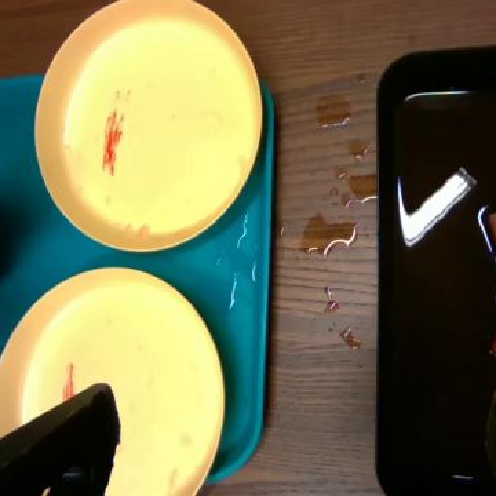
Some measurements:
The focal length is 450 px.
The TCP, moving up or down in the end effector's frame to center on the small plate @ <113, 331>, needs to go 12.7 centimeters down.
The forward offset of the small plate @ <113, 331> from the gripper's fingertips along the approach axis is 20.7 centimeters.
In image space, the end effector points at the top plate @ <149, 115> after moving up.
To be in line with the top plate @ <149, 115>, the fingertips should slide 11.8 centimeters to the left.
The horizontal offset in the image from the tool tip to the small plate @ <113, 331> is 14.2 centimeters to the left.
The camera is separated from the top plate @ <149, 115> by 34.3 centimeters.
